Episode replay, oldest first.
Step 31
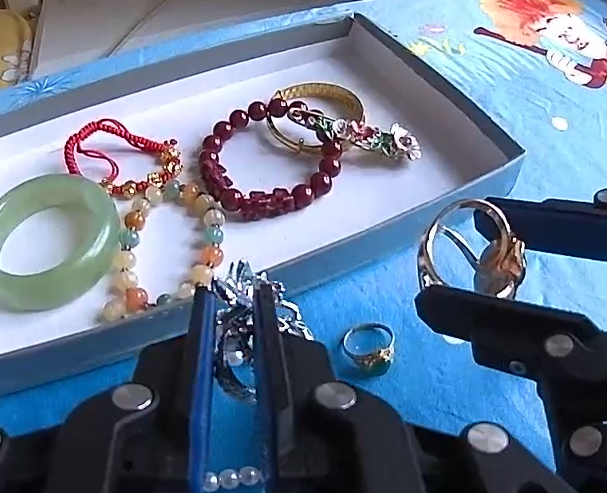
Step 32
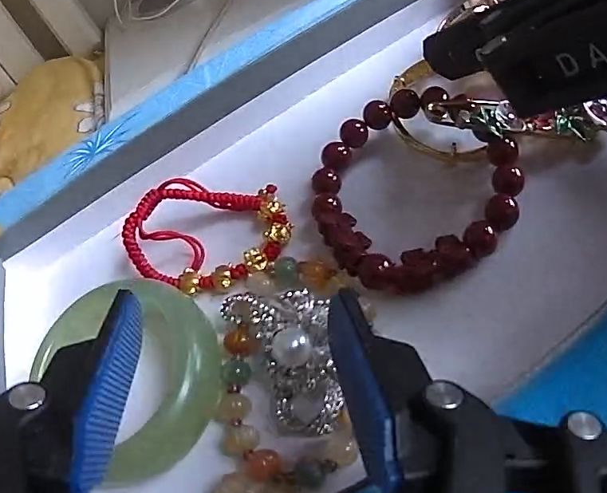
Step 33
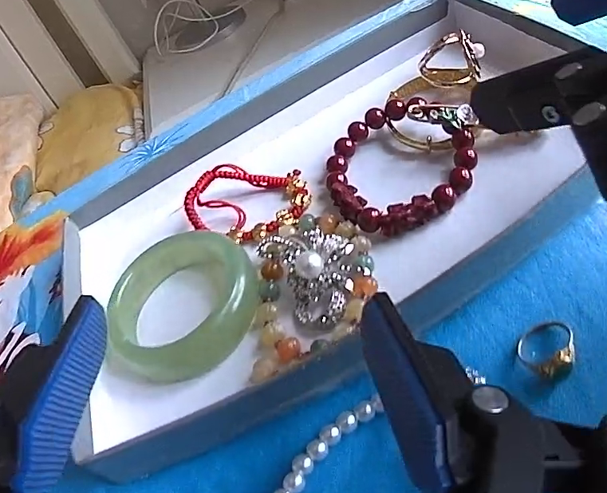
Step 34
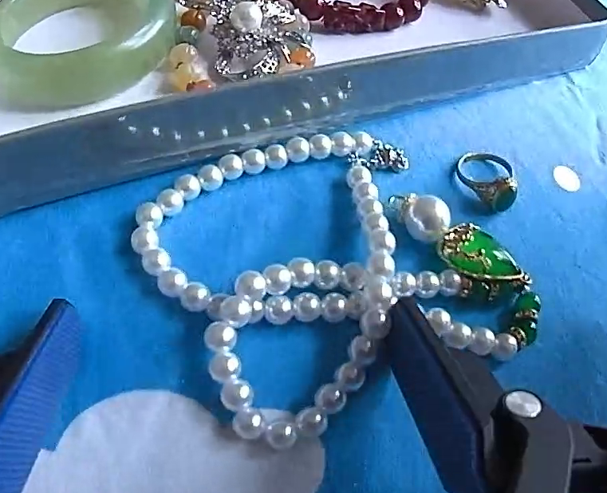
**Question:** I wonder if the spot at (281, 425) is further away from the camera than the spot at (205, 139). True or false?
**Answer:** False

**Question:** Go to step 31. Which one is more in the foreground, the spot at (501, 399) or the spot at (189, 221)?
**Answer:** The spot at (501, 399)

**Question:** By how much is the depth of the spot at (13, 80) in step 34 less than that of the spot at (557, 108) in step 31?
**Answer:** 173 mm

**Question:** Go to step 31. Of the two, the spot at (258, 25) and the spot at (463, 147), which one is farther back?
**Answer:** The spot at (258, 25)

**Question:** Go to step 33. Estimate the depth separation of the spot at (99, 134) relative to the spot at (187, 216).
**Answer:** Approx. 507 mm

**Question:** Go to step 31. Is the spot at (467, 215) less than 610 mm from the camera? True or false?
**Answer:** True

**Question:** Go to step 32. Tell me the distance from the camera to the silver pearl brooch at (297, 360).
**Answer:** Approx. 139 mm

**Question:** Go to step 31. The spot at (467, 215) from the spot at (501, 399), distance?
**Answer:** Approx. 96 mm

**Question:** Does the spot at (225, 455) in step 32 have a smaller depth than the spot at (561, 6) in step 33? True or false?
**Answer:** True

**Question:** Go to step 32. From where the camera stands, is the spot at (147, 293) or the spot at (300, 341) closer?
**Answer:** The spot at (300, 341)

